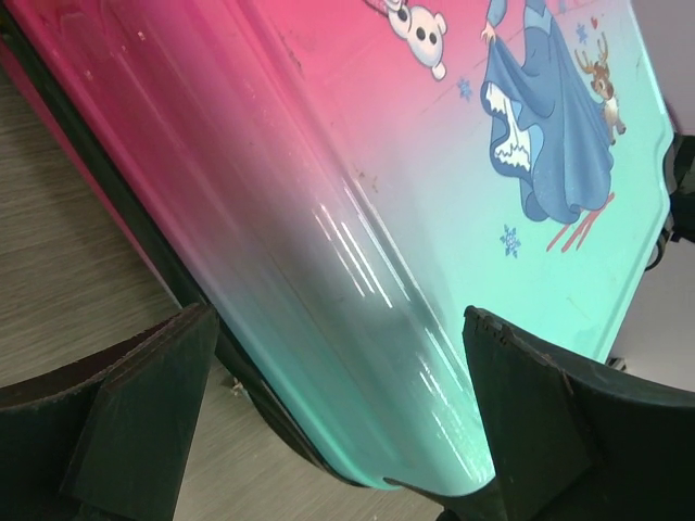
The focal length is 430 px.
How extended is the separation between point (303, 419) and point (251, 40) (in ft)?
0.546

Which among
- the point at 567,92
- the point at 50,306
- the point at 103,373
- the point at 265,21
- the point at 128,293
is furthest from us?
the point at 128,293

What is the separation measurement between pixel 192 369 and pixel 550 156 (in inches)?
8.21

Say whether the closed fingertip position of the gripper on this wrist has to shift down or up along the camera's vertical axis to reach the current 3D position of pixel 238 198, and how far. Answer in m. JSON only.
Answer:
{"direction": "up", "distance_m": 0.041}

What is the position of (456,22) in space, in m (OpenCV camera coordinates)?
(0.050, -0.111, 0.194)

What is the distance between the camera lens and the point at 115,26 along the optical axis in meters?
0.141

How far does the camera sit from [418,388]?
0.525ft

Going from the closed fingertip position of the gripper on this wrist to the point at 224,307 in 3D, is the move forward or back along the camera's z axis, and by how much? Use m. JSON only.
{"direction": "forward", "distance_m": 0.046}

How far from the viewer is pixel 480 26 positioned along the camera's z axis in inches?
8.08

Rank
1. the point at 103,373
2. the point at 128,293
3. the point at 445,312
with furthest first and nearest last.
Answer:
the point at 128,293 > the point at 445,312 > the point at 103,373

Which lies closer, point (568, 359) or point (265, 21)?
point (568, 359)

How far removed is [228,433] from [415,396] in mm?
231

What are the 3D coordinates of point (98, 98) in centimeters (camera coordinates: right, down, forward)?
(-10.0, -6.6, 16.8)

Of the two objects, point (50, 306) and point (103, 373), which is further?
point (50, 306)

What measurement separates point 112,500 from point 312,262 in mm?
87

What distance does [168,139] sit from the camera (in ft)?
0.511

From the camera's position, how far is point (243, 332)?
196mm

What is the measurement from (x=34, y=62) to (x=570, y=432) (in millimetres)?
231

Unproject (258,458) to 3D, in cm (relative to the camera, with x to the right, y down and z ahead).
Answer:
(-7.4, 16.1, 34.9)

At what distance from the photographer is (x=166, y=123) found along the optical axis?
0.152 meters

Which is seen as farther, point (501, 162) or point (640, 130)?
point (640, 130)

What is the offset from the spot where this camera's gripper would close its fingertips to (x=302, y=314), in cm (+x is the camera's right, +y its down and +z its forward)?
(-1.4, 0.1, 1.5)

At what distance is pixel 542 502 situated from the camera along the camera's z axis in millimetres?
92

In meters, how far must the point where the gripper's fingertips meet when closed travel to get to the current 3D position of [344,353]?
0.021

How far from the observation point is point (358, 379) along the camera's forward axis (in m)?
0.166

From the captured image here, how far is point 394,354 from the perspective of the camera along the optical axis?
157mm

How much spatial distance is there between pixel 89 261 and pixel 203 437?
0.156 meters
